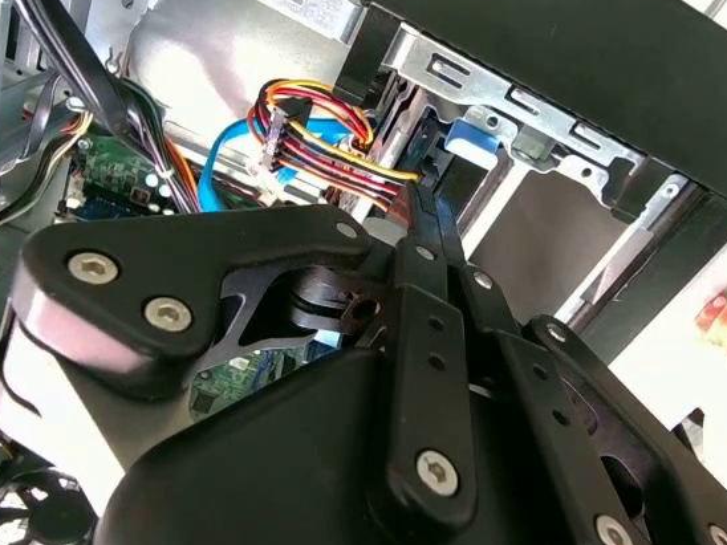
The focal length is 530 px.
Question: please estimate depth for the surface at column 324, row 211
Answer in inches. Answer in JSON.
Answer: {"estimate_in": 4.7}

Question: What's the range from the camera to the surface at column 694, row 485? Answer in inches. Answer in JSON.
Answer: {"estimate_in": 3.6}

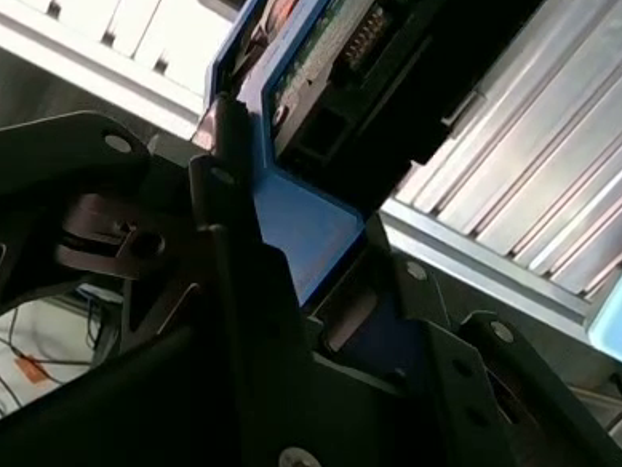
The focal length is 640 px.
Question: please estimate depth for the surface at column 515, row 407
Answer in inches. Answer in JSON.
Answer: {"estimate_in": 4.7}

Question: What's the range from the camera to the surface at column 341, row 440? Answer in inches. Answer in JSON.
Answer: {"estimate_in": 3.0}

